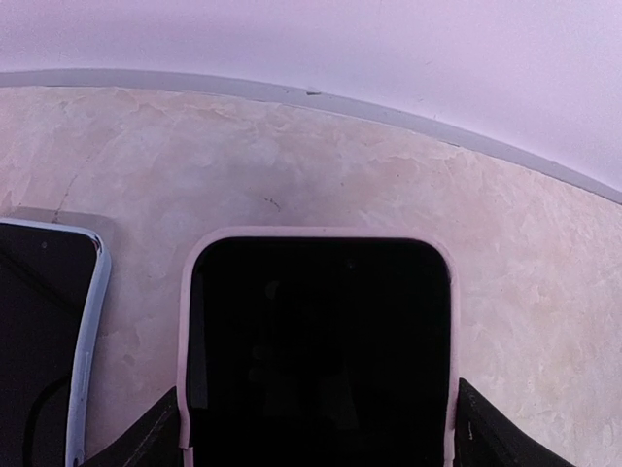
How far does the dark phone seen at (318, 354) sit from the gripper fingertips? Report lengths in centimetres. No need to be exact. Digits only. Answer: 2
